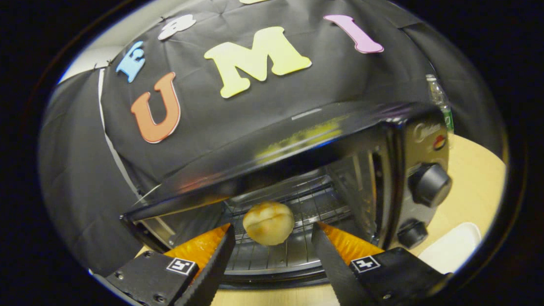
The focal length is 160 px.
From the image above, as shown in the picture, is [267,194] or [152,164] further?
[152,164]

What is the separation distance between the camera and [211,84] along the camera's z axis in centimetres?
52.4

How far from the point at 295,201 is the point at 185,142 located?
0.511 m

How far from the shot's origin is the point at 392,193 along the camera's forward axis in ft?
0.297

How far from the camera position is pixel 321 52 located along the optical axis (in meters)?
0.470

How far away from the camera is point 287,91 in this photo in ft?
1.702

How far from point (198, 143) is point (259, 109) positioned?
277mm

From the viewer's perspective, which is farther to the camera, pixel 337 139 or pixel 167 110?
pixel 167 110

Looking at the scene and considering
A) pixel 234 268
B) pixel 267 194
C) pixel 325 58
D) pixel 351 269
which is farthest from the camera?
pixel 325 58

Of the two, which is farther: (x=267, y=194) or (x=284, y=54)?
(x=284, y=54)

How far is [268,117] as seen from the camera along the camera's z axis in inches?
21.20

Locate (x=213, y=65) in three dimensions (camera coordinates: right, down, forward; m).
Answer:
(-0.228, -0.400, 0.510)

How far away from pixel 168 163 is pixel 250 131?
1.322 ft

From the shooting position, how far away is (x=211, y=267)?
0.226 ft

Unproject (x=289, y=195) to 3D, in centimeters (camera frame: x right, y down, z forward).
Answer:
(3.8, 10.1, 31.5)

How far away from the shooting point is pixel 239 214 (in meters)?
0.302

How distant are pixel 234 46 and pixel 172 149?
0.555m

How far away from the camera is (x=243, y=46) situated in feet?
1.611

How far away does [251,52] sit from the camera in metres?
0.495

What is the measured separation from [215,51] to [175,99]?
0.938ft

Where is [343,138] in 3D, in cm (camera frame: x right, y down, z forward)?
(3.7, -0.9, 7.5)

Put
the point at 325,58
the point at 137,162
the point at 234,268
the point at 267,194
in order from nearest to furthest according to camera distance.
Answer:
the point at 234,268 < the point at 267,194 < the point at 325,58 < the point at 137,162

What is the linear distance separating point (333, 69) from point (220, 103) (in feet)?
1.464
